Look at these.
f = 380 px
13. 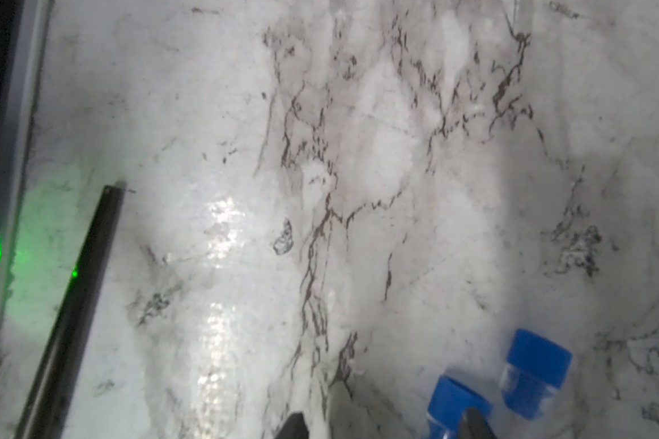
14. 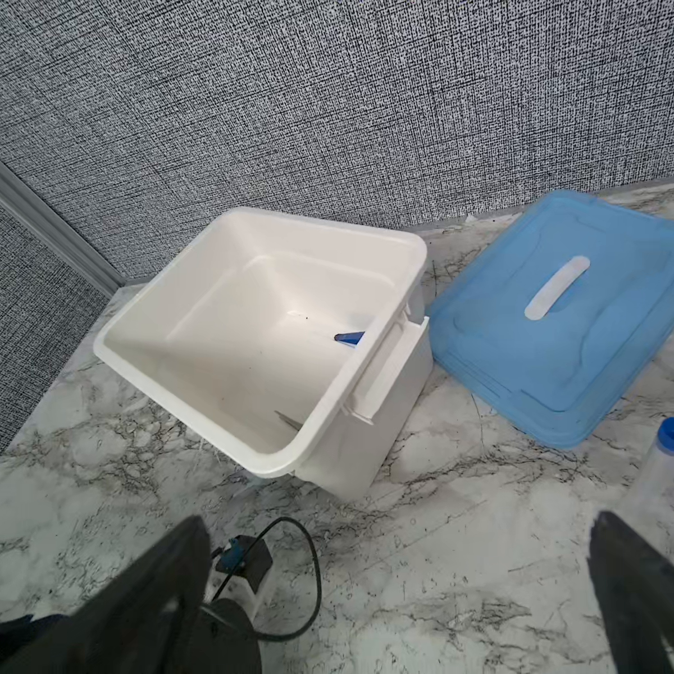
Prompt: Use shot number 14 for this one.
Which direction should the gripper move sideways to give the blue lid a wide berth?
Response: left

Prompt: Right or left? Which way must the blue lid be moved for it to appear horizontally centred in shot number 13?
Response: left

